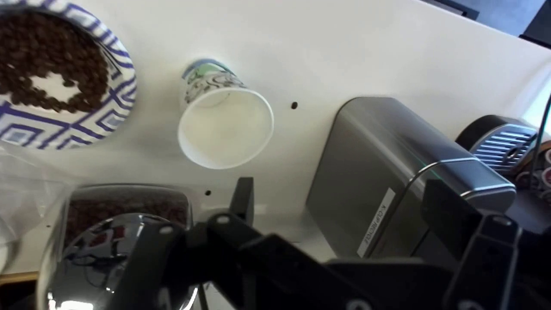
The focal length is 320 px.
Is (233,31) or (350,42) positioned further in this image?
(350,42)

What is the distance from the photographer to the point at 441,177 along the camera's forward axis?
1.094 feet

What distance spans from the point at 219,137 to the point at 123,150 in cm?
13.1

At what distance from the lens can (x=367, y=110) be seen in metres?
0.44

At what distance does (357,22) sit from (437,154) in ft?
0.62

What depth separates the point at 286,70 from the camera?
1.312ft

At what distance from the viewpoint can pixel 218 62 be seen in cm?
36.0

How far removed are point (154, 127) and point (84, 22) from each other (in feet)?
0.45

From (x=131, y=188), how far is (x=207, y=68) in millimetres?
190

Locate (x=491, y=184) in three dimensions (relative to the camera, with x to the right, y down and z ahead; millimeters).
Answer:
(222, 29, 329)

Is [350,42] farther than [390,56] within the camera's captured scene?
No

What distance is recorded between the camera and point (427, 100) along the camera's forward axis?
1.728 ft

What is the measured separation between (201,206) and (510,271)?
445 millimetres

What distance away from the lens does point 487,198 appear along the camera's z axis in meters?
0.33

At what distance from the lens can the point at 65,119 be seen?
32.5cm

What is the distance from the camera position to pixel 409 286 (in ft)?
0.28

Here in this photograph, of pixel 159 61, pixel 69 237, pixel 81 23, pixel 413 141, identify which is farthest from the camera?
pixel 413 141

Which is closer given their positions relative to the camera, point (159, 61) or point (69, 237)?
point (69, 237)

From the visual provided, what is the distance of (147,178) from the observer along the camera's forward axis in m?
0.42

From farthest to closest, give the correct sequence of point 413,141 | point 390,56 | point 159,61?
point 390,56 → point 413,141 → point 159,61

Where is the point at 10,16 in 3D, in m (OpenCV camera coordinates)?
(-0.229, -0.120, 0.271)

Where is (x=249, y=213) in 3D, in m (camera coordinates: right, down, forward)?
(-0.012, 0.025, 0.138)

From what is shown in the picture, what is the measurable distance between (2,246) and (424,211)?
48.5 centimetres
